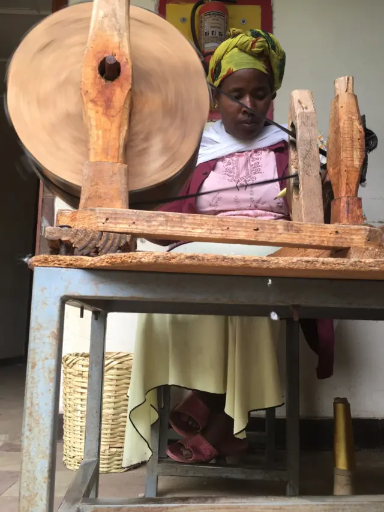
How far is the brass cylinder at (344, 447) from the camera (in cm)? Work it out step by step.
Endpoints: (344, 397), (344, 495)
Real size ≈ 23.3 cm
Size in pixels = 495 - 397 = 98 px
Focal length ≈ 430 px
Depth = focal length · real size / size in pixels = 430 · 23.3 / 98 = 102.2 cm
